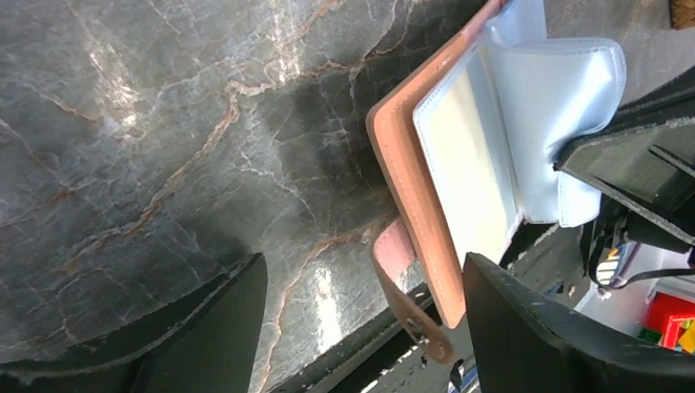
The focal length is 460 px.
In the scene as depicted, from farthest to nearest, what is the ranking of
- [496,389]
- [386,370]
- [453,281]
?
[386,370]
[453,281]
[496,389]

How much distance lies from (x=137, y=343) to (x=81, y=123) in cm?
5.8

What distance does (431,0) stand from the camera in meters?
0.183

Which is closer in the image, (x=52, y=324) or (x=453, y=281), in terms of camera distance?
(x=52, y=324)

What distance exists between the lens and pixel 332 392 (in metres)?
0.207

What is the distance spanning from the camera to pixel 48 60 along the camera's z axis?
0.102 meters

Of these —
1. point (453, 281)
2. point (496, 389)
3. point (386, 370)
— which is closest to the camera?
point (496, 389)

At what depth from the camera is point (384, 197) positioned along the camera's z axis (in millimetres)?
191

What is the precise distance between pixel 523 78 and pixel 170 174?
0.414 ft

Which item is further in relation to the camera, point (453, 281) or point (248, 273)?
point (453, 281)

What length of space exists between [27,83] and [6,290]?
0.154ft

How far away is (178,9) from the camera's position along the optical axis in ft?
0.388

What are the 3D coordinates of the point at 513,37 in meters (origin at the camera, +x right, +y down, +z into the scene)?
(0.070, -0.067, 0.190)

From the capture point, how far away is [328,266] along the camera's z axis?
17.8cm

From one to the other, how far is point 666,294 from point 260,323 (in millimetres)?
814

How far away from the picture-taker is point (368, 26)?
0.163 metres

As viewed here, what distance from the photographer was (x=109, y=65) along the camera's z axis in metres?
0.111

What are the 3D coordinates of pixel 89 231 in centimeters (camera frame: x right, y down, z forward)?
(-6.4, 0.9, 11.6)

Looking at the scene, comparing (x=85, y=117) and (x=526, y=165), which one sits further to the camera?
(x=526, y=165)

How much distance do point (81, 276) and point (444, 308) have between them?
0.413 ft

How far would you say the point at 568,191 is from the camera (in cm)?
18.4

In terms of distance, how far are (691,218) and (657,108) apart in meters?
0.057

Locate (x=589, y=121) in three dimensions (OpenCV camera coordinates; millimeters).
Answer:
(90, -28, 166)
